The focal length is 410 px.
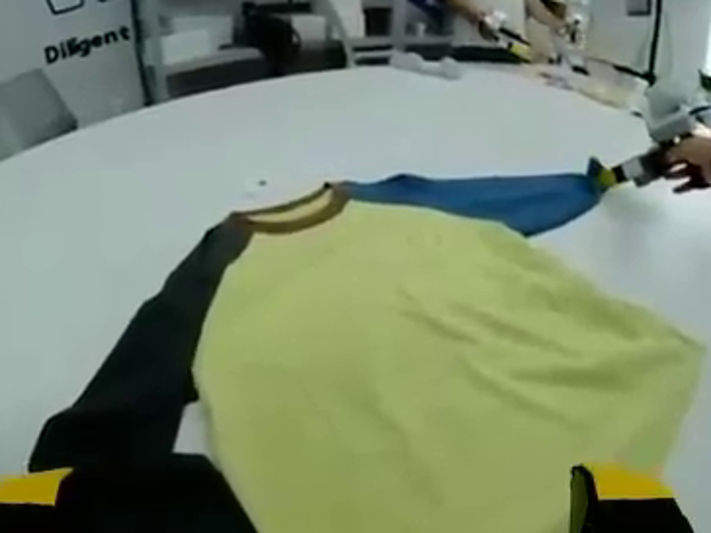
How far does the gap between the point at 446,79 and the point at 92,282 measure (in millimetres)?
1051

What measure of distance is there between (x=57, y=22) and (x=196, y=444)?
2619 millimetres

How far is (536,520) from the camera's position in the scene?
0.184 meters

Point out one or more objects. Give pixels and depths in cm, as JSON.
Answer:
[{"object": "white table", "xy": [88, 213], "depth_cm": 45.0}]

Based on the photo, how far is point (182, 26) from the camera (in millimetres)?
1821

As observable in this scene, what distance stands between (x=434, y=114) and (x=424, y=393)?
64.3 centimetres

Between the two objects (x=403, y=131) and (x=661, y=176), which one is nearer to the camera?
(x=661, y=176)

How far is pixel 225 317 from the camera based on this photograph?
0.310 meters

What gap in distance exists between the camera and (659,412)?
236 millimetres

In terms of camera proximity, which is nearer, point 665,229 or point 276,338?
point 276,338

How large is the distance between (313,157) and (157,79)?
1600 mm

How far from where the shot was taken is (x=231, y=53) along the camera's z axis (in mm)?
1866

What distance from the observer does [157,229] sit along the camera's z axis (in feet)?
1.363

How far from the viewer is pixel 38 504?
0.209 feet

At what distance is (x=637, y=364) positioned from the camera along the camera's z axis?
273 millimetres

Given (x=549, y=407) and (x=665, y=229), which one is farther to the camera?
(x=665, y=229)

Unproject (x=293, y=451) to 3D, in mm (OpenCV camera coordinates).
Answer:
(-35, 107, 220)

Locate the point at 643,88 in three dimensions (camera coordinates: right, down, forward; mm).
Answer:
(1315, -819, 1415)
